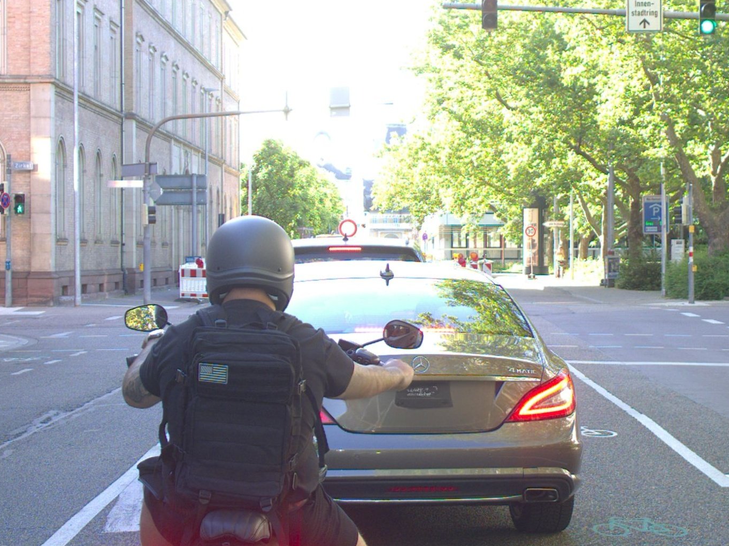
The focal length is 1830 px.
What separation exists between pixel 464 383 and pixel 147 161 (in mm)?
53043

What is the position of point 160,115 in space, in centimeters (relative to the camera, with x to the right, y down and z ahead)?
(-709, -544, 6383)

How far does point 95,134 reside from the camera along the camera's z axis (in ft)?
161

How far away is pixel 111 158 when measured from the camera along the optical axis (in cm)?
5545

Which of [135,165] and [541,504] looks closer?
[541,504]

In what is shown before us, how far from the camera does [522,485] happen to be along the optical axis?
8.46 meters

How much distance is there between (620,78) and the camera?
189ft

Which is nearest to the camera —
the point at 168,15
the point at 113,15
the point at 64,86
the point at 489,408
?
the point at 489,408

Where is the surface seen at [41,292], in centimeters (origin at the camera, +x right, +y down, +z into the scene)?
(-850, 51, 4851)

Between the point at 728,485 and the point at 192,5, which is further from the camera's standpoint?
the point at 192,5

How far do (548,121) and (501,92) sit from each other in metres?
3.26

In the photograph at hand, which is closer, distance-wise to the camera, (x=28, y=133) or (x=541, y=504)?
(x=541, y=504)

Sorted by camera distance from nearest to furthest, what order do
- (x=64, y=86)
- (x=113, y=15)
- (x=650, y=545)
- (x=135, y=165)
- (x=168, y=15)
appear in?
(x=650, y=545), (x=64, y=86), (x=113, y=15), (x=135, y=165), (x=168, y=15)

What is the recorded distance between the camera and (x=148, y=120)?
60955 millimetres

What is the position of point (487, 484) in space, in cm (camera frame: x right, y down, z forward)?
(57, 97, 846)

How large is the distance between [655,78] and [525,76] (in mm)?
20709

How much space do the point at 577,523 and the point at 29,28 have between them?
41160 millimetres

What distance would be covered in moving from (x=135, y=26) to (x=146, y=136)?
3638 mm

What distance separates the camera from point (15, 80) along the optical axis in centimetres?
4847

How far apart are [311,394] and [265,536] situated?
40 cm

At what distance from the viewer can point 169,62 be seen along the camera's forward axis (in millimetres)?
66818

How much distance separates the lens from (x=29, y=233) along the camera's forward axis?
48.5 meters

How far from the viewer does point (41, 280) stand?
159 ft
